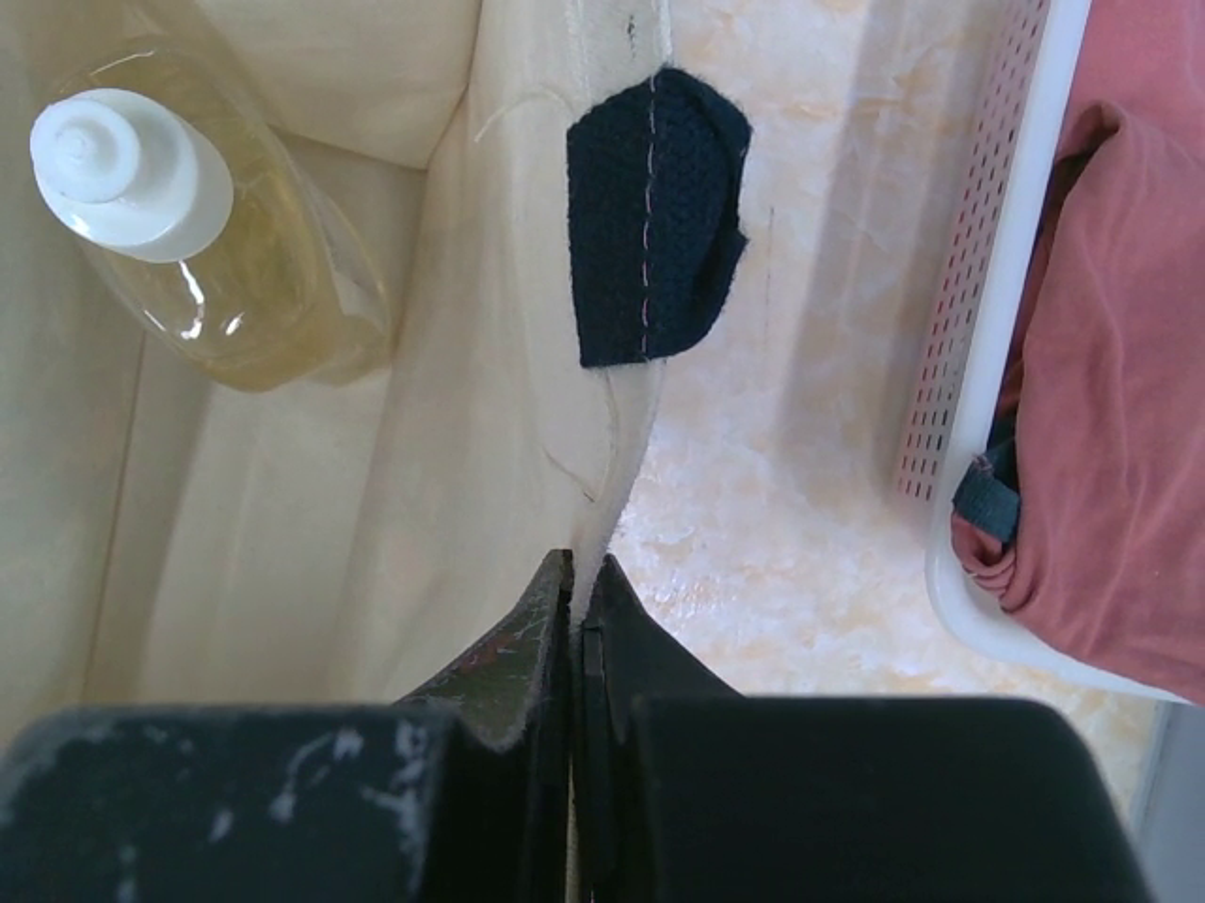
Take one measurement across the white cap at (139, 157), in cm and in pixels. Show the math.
Real size ≈ 3.0 cm
Opposite edges: (85, 240), (171, 111)
Size in pixels = √((171 - 85)² + (240 - 111)²) = 155 px
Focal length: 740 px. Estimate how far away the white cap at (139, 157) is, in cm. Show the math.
Distance = focal length · real size / size in pixels = 740 · 3.0 / 155 = 14.3 cm
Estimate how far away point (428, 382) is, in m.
0.298
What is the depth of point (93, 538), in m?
0.306
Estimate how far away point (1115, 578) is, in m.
0.247
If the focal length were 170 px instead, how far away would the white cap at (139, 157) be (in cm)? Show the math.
Distance = focal length · real size / size in pixels = 170 · 3.0 / 155 = 3.3 cm
